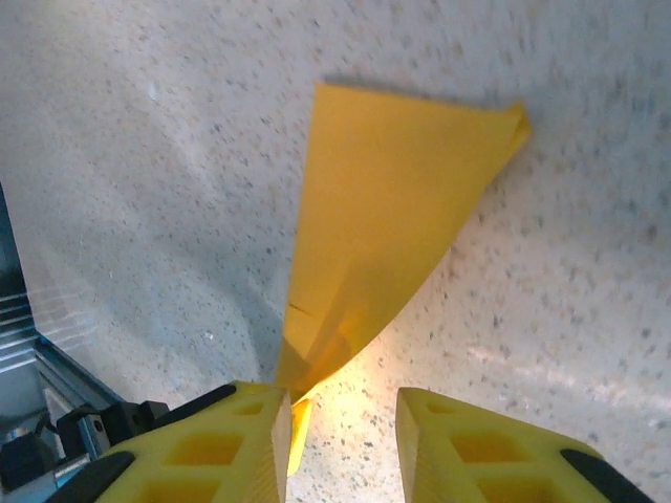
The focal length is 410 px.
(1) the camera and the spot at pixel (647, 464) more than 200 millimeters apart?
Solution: No.
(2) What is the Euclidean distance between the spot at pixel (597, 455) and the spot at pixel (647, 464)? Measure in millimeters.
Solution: I'd say 92 millimeters.
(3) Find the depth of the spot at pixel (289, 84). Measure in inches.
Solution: 7.3 inches or so.
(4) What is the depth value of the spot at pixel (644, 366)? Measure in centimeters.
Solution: Maybe 12.1 centimeters.
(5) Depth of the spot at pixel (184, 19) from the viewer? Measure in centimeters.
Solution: Its depth is about 22.6 centimeters.
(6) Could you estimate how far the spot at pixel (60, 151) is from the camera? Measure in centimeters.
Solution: Roughly 39.4 centimeters.
